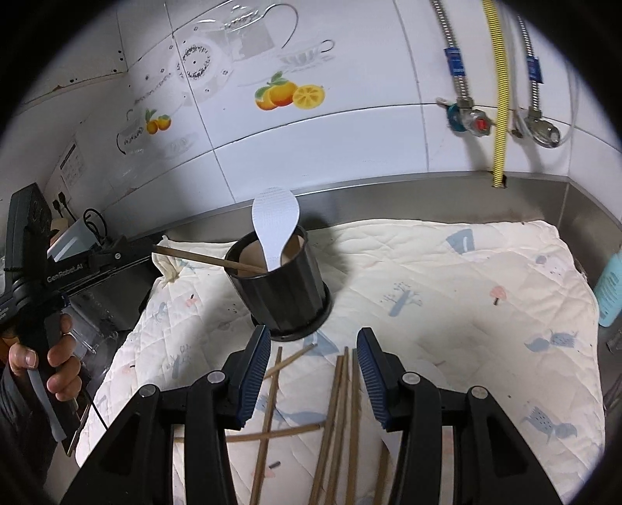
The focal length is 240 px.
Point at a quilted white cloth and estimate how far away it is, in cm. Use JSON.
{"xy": [491, 305], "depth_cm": 23.9}
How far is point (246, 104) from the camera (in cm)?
28.6
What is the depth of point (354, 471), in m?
0.154
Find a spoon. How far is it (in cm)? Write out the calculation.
Pixel: (275, 206)
Edge pixels: (256, 233), (298, 220)
Span in pixels = sqrt((298 - 256)**2 + (233 - 220)**2) = 44 px
Real span ~ 5.7 cm
Depth = focal length * real span / span in pixels = 240 * 5.7 / 44 = 31.1 cm
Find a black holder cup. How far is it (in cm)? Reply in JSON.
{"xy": [288, 298], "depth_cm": 25.5}
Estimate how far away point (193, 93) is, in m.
0.271
